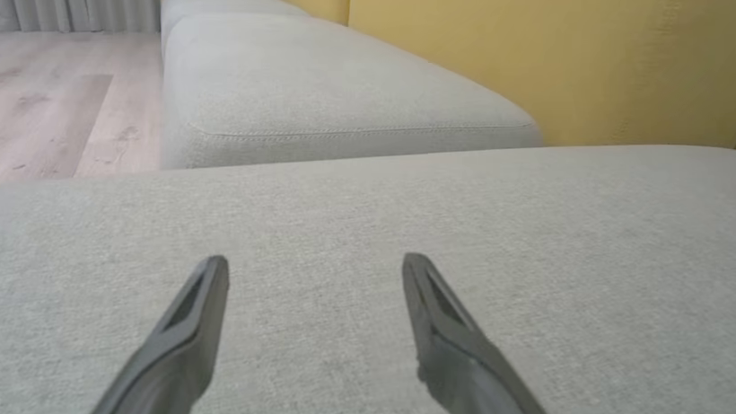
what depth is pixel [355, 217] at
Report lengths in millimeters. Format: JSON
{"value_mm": 263}
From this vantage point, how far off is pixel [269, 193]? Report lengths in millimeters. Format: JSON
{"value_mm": 289}
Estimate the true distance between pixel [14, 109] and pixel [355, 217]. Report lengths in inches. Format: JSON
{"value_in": 69.5}
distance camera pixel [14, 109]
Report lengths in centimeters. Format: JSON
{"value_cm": 143.6}
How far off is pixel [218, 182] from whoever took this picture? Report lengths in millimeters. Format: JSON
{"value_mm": 305}
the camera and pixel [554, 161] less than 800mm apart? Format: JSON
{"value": true}
